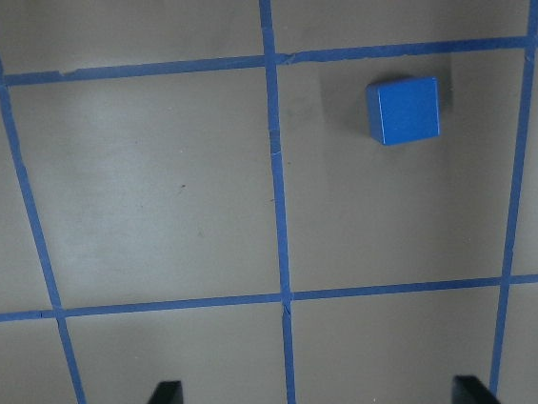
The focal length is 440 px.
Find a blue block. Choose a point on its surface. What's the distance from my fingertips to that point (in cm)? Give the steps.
Where the fingertips would meet: at (314, 389), depth ~ 16.0 cm
Blue block: at (404, 107), depth ~ 36.4 cm
Forward = object depth - fingertip depth = 36.4 - 16.0 = 20.4 cm
Right of the fingertips ~ 8.9 cm
Down from the fingertips ~ -15.9 cm
Straight-line distance = sqrt(forward**2 + right**2 + down**2) = sqrt(20.4**2 + 8.9**2 + (-15.9)**2) = 27.4 cm
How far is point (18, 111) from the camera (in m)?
0.40
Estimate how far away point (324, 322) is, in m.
0.48
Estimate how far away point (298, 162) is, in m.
0.43
